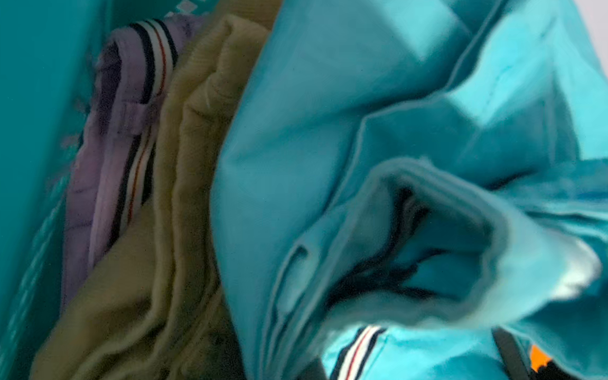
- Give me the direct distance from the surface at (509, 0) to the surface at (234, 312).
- 8.0 cm or so.
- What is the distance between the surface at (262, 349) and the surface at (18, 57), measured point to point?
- They're about 7.5 cm apart.
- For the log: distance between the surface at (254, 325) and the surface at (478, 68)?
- It comes to 6.5 cm.
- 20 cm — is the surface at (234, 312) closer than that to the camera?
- yes
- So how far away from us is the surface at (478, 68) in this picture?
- Somewhere near 7.4 cm.
